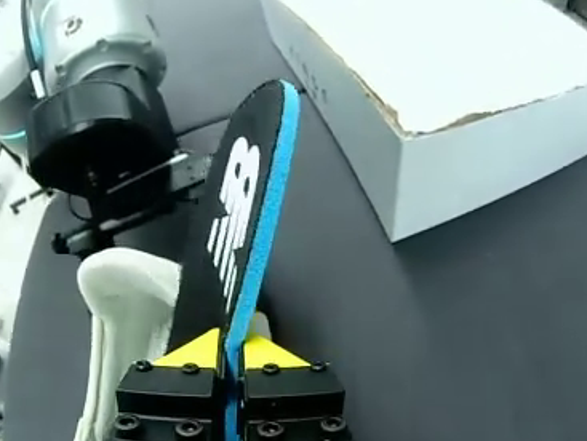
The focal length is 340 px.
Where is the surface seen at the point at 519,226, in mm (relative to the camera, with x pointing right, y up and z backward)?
(182, -6, -227)

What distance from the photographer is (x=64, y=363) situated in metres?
0.23

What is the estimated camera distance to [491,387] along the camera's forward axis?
170 mm

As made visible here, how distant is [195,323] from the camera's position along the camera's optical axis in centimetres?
11.9

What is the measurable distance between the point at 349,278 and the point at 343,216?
0.05 metres

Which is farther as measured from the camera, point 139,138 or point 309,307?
point 309,307

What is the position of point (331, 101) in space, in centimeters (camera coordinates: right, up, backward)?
(3.6, 10.2, -28.1)

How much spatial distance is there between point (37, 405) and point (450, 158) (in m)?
0.38

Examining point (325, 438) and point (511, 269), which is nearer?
point (325, 438)

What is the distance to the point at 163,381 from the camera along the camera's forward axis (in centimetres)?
7.5

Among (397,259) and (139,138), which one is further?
(397,259)

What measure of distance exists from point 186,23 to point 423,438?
79.0 centimetres

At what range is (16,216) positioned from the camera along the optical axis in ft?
5.39

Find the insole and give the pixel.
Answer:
[239, 202]

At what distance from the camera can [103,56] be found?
0.18 meters

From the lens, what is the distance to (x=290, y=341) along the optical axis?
218 mm

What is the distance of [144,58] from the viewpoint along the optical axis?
204 mm

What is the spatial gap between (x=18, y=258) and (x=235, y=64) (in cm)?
177.6
